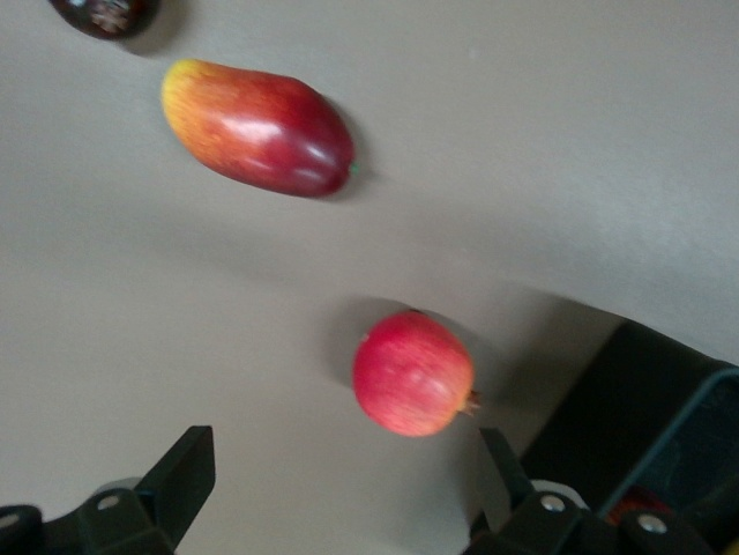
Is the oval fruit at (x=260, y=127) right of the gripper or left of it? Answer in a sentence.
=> Relative to the end effector, the oval fruit at (x=260, y=127) falls on the left.
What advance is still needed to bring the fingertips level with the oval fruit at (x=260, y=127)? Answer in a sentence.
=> The fingertips would draw even with the oval fruit at (x=260, y=127) after a forward move of 3.7in.
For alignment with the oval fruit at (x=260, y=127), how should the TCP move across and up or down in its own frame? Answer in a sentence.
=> The sideways and vertical offset from the gripper's axis to the oval fruit at (x=260, y=127) is 2.0in to the left and 5.5in up.
